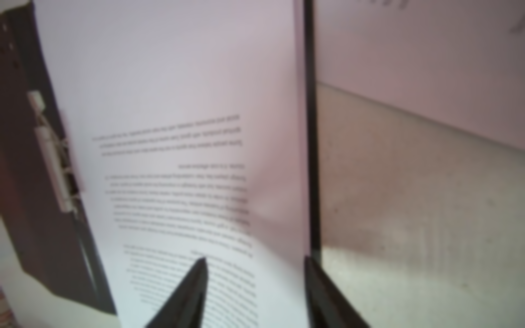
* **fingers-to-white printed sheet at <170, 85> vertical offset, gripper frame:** up 0.077 m
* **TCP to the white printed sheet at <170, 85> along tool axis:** 0.065 m
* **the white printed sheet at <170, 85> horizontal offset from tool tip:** left 0.051 m
